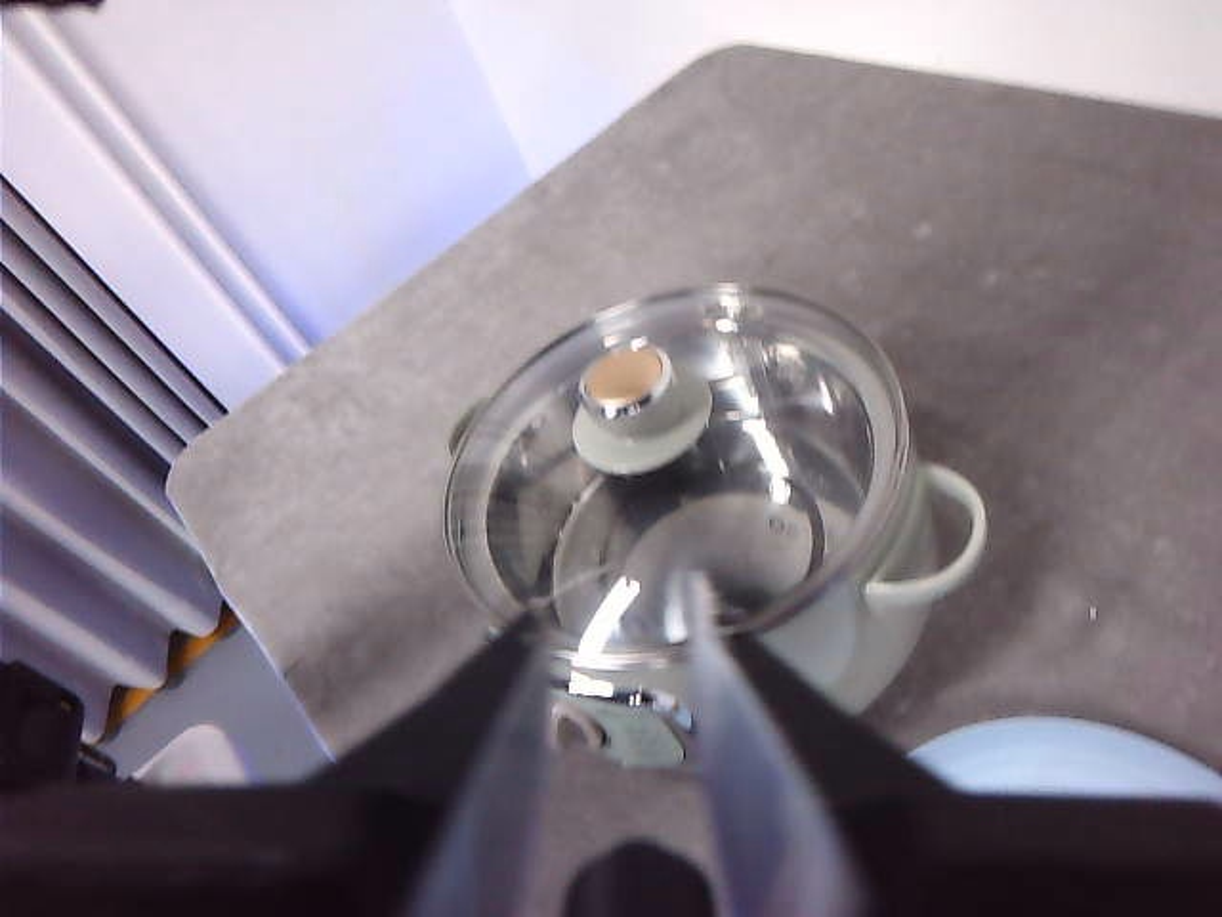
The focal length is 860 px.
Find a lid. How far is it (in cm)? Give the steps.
Position in the image: (684, 440)
Edge pixels: (447, 539), (900, 401)
Span in the image = sqrt((900 - 447)^2 + (539 - 401)^2) = 474 px
Real span: about 23.3 cm
Depth = focal length * real span / span in the image = 860 * 23.3 / 474 = 42.3 cm
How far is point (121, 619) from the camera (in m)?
1.60
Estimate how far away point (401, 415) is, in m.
0.74
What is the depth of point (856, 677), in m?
0.41
